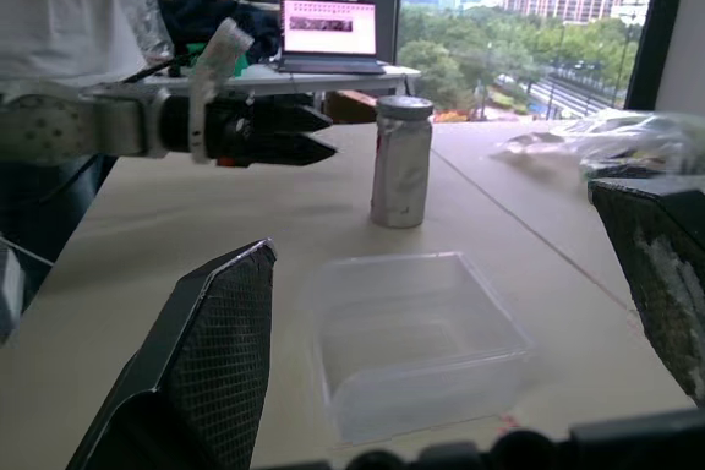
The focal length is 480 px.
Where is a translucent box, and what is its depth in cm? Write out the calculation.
Pixel: (420, 349)
Opposite edges: (315, 357), (513, 321)
Size in the image = √((513 − 315)² + (357 − 321)²) = 201 px
Actual size ≈ 12.2 cm
Distance from the camera = focal length × actual size ÷ size in the image = 480 × 12.2 ÷ 201 = 29.1 cm
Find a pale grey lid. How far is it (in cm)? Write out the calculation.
Pixel: (393, 107)
Opposite edges: (377, 108), (432, 108)
Size in the image = 432 − 377 = 55 px
Actual size ≈ 4.9 cm
Distance from the camera = focal length × actual size ÷ size in the image = 480 × 4.9 ÷ 55 = 42.8 cm
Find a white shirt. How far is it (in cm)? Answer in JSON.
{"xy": [66, 33], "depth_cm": 87.6}
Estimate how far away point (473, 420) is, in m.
0.26
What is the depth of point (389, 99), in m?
0.45
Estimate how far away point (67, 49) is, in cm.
87.7
